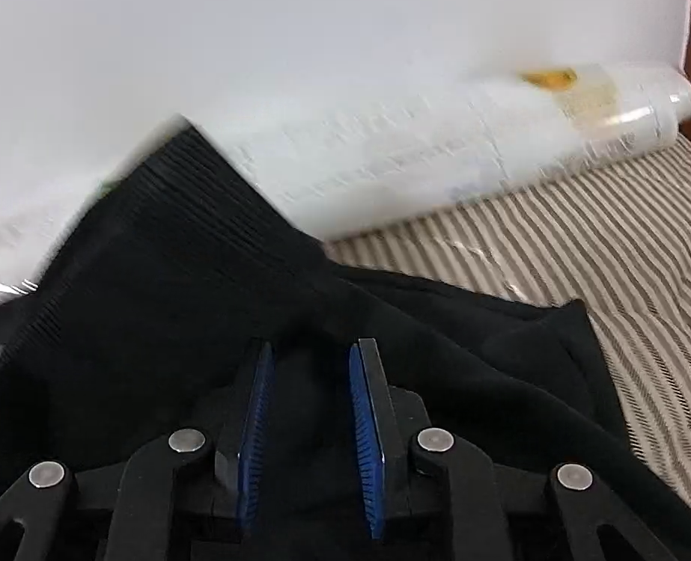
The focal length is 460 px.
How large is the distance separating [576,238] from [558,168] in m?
0.046

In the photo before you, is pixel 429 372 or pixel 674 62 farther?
pixel 674 62

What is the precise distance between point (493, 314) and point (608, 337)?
57mm

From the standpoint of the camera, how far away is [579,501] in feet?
0.220

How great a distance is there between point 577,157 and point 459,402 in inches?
6.90

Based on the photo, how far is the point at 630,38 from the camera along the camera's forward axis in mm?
279

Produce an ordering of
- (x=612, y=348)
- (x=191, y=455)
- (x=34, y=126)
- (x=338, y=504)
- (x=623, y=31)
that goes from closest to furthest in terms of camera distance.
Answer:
(x=191, y=455), (x=338, y=504), (x=612, y=348), (x=34, y=126), (x=623, y=31)

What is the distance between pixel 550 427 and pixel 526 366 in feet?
0.098

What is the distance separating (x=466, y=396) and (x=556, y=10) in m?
0.263

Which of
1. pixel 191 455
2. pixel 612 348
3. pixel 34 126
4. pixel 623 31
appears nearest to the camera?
pixel 191 455

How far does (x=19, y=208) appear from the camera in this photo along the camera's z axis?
24.2cm

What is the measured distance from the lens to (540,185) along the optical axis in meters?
0.253

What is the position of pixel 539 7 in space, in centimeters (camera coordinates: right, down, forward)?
(13.3, -17.5, 24.8)

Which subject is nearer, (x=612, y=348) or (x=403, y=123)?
(x=612, y=348)

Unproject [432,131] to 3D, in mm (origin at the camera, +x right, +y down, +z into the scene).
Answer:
(47, -78, 236)

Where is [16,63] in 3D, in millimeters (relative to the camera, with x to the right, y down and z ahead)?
(-178, -115, 184)

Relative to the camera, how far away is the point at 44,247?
221mm

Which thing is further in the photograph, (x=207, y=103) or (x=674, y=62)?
(x=674, y=62)

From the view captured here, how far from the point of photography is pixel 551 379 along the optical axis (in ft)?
0.499

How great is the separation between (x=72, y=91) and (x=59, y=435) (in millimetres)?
182

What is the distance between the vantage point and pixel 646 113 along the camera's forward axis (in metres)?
0.238

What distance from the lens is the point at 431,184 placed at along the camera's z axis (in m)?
0.232

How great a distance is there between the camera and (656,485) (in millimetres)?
108
